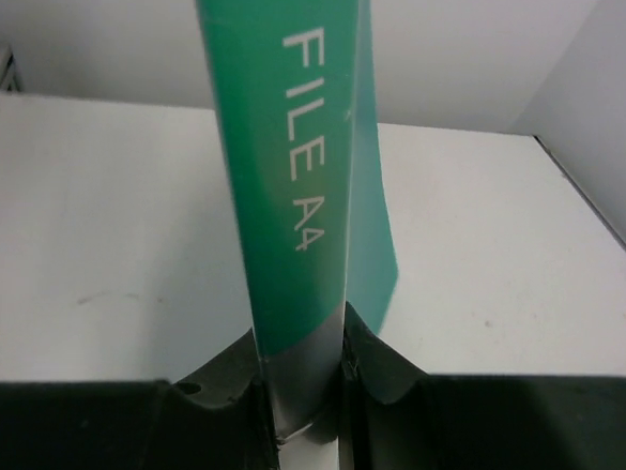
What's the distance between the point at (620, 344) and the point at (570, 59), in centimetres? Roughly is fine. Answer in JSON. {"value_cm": 46}
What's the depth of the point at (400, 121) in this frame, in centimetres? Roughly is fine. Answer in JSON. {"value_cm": 70}
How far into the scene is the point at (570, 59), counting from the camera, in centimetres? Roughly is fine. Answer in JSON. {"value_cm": 65}
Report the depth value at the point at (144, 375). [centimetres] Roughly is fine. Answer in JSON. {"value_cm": 28}
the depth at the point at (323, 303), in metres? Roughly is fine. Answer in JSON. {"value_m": 0.08}
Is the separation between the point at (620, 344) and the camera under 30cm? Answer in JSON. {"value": false}
